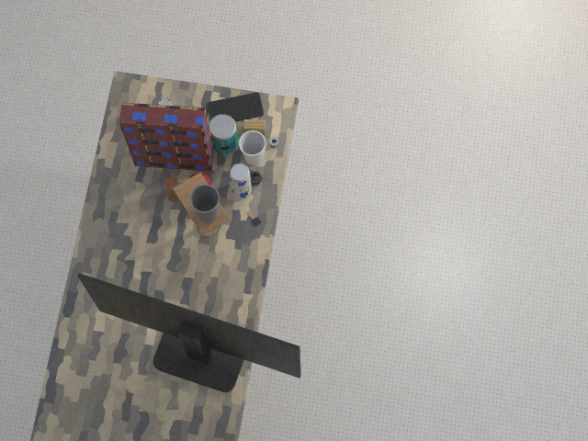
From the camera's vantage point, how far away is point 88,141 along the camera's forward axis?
4.110 metres

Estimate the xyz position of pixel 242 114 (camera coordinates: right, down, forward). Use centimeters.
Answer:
(-14.1, -28.8, 345.7)

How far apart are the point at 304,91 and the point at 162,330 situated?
1.264 meters

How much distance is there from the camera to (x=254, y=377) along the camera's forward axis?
386.2 cm

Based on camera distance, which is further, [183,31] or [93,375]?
[183,31]

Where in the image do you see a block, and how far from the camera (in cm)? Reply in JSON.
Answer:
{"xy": [254, 126], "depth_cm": 341.1}

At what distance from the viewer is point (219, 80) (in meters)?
4.172

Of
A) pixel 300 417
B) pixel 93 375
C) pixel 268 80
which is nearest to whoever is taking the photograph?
pixel 93 375

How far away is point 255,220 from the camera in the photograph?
3.366 metres

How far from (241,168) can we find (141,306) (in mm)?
500

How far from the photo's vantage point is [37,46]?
13.841 ft

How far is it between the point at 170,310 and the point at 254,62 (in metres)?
1.480

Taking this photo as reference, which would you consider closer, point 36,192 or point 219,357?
point 219,357

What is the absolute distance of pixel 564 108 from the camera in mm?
4126

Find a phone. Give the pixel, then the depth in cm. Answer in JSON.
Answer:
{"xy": [237, 107], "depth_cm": 346.4}

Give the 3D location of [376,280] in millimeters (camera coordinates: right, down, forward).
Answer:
(255, 187, 3953)

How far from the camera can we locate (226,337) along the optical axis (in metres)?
2.983

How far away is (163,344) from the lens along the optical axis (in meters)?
3.258

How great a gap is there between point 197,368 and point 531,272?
1237 millimetres
